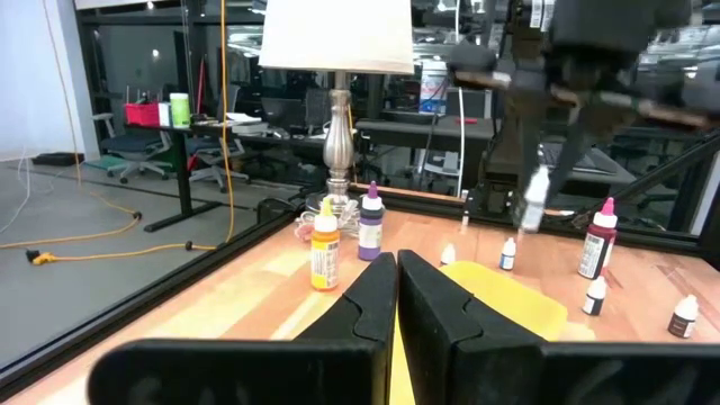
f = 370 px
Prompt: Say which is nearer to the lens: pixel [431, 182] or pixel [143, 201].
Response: pixel [431, 182]

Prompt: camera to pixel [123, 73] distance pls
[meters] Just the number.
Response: 3.06

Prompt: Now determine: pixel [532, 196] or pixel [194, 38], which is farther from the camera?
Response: pixel [194, 38]

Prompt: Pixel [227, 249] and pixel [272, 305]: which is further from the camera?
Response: pixel [227, 249]

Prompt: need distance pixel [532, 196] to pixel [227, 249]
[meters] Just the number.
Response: 0.42

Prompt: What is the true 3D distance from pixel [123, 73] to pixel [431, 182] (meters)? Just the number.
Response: 2.89

